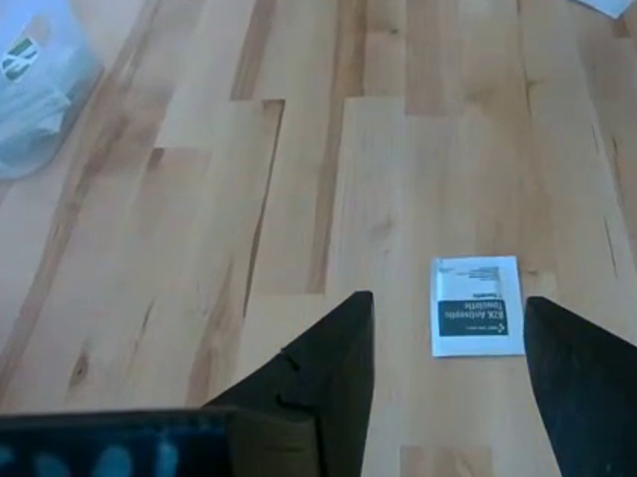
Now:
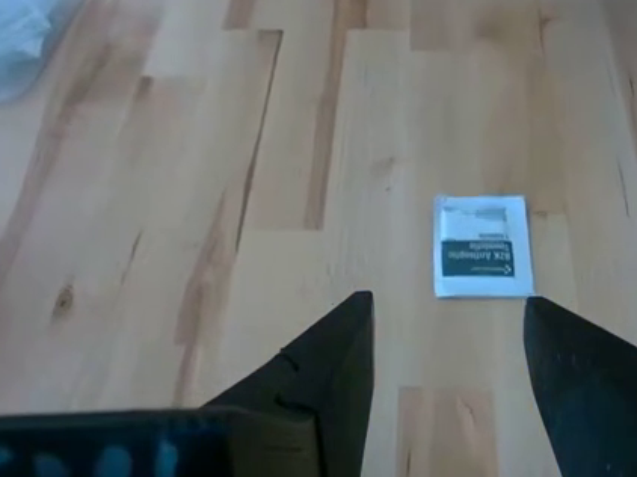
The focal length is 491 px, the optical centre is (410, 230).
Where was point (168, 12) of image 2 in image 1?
[178, 85]
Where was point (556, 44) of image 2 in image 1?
[542, 106]
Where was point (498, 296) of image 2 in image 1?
[493, 355]
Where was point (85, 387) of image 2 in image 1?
hidden
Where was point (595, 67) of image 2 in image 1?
[579, 127]
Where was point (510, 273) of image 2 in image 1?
[504, 332]
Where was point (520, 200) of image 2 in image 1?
[511, 259]
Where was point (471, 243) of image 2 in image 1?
[466, 303]
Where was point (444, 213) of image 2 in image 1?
[440, 274]
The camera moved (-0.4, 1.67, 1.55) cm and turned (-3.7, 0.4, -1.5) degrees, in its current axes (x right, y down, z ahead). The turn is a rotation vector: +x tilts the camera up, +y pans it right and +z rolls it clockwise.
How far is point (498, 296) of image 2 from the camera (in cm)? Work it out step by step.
Same point in image 1: (493, 355)
Lens distortion: small
Without the rotation = (493, 355) rotated by (3.7, -0.4, 1.5) degrees = (485, 324)
Disparity in y = 324 - 296 = 28 px
Pixels from centre = 324 - 230 = 94 px
Depth = (focal length * move down - pixels from centre * move ahead) / disparity = (491 * 1.67 - 94 * 1.55) / 28 = (819.97 - 145.7) / 28 = 674.27 / 28 = 24.1 cm
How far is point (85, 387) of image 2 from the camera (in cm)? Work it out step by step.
Same point in image 1: hidden, so can't triangulate
Depth by eye ≈ 22.5 cm
